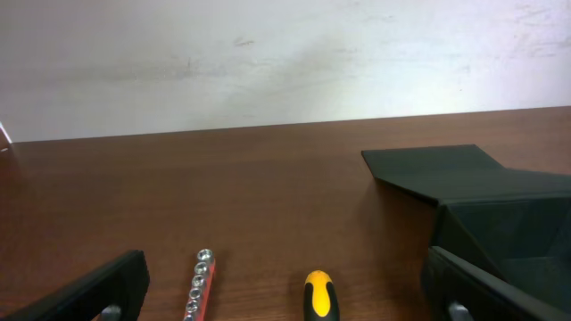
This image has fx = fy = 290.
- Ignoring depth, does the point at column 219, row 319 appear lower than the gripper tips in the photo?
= yes
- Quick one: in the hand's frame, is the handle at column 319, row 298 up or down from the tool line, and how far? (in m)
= down by 0.131
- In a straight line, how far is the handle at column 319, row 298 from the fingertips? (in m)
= 0.161
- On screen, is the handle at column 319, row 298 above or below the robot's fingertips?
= below
